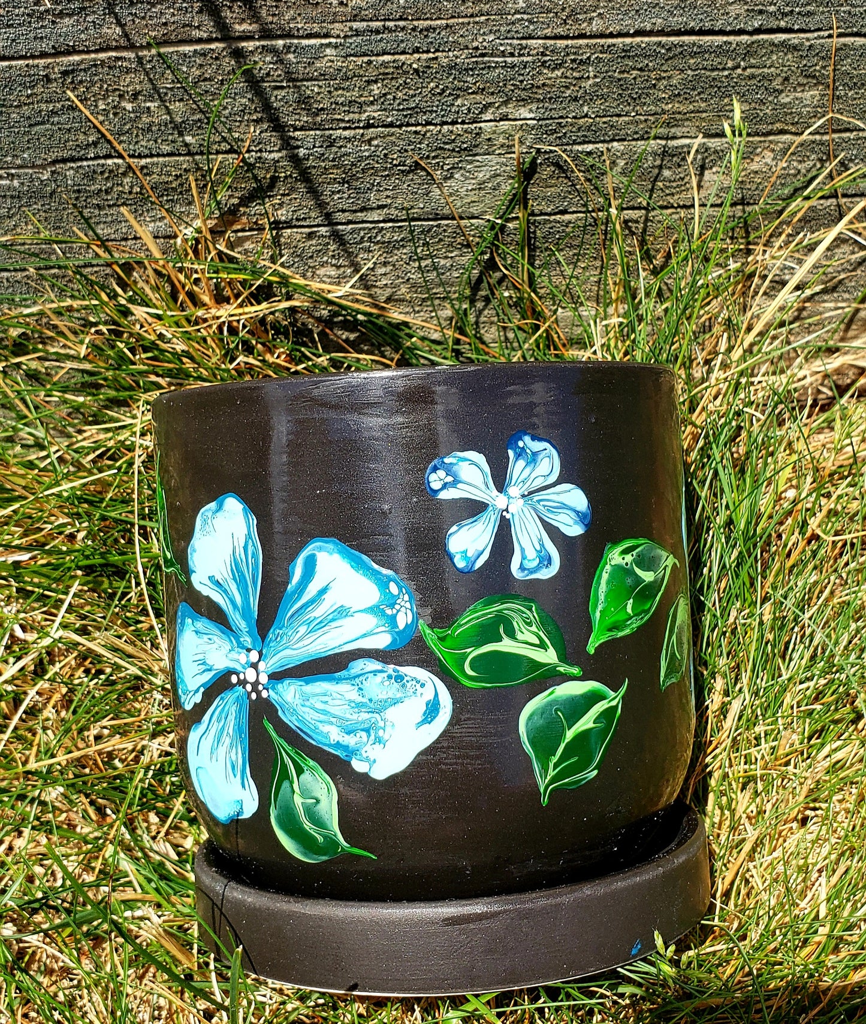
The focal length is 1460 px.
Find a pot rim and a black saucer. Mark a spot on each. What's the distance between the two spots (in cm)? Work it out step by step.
Pot rim: pixel (415, 372), depth ≈ 32.9 cm
Black saucer: pixel (462, 928), depth ≈ 33.3 cm
Offset in the image plane ≈ 12.7 cm
Depth offset = 33.3 − 32.9 = 0.4 cm
Distance = √(offset in the image plane² + depth offset²) = √(12.7² + 0.4²) = 12.7 cm
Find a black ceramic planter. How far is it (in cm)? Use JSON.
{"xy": [435, 670], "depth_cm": 32.8}
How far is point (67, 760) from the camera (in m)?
0.439
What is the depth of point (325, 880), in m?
0.342
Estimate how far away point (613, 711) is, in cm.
34.2
